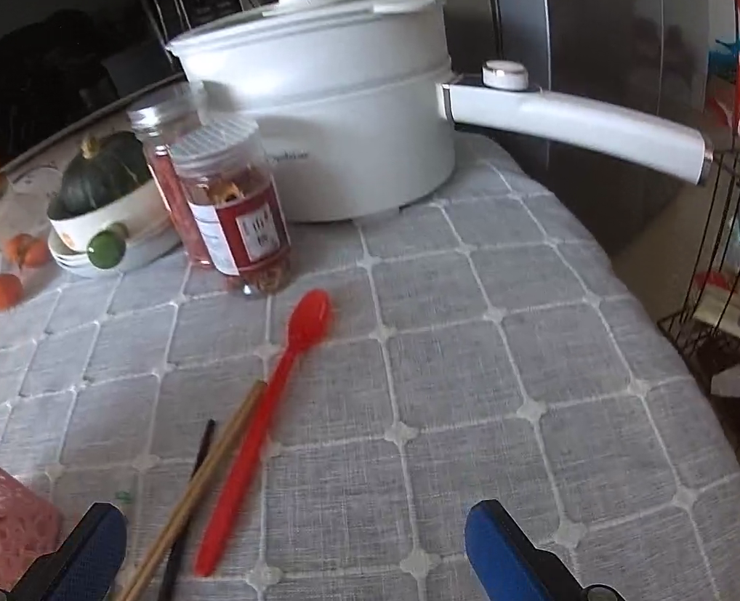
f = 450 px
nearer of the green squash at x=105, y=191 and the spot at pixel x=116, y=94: The green squash at x=105, y=191
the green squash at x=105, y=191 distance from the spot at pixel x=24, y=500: 264mm
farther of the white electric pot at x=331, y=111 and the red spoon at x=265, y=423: The white electric pot
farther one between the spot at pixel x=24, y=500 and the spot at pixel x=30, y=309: The spot at pixel x=30, y=309
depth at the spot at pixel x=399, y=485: 200mm
